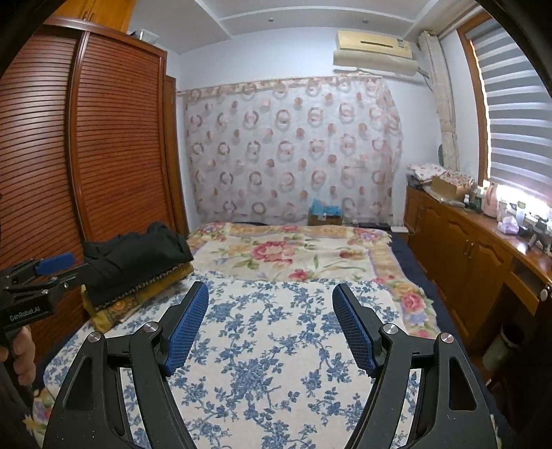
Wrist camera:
- closer one (the spot at pixel (240, 155), the spot at pixel (312, 228)): the spot at pixel (312, 228)
- the spot at pixel (351, 203) to the spot at pixel (312, 228) dist: 0.80 m
- the spot at pixel (206, 68) observed depth: 1.83 m
- nearer to lens (the spot at pixel (284, 302) / the spot at pixel (218, 182)): the spot at pixel (284, 302)
- Distance (the spot at pixel (240, 155), the spot at pixel (218, 182)): 0.39 m
